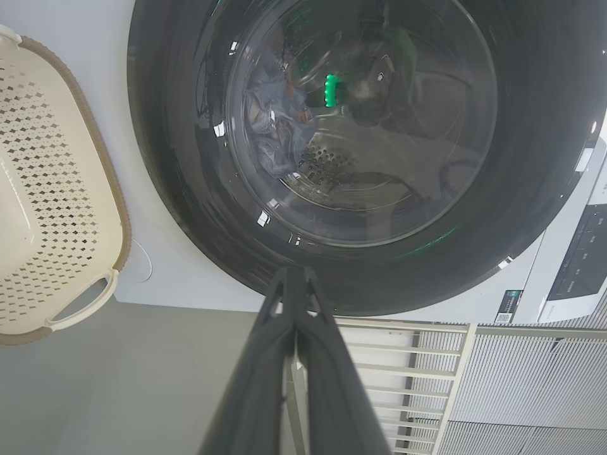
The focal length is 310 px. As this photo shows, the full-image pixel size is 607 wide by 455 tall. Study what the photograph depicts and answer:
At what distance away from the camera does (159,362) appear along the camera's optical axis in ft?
2.305

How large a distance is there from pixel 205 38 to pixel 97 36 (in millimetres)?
140

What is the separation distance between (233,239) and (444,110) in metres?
0.284

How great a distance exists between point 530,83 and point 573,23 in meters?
0.052

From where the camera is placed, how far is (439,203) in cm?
36.0

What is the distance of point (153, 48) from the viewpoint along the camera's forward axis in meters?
0.296

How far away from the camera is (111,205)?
42.5cm

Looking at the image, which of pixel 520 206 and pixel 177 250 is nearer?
pixel 520 206

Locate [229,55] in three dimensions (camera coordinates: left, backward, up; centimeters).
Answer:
(7.8, -32.1, 18.2)

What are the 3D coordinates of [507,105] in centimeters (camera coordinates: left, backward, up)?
(-19.8, -29.1, 11.8)

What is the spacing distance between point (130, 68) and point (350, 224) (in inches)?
11.98

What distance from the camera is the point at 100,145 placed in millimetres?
391

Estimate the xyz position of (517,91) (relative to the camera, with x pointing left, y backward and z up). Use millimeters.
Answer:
(-201, -280, 127)

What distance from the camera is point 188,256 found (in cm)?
47.3

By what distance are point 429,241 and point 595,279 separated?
25.4 centimetres

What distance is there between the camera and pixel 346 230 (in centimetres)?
40.4

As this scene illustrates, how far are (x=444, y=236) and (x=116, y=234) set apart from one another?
0.435 m

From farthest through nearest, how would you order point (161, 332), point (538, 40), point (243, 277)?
point (161, 332) > point (243, 277) > point (538, 40)

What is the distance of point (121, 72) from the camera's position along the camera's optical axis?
346 mm

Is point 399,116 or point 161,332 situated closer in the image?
point 399,116

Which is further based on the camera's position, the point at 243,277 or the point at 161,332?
the point at 161,332

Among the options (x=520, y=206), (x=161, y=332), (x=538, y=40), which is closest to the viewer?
(x=538, y=40)

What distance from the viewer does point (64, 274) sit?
40.2cm
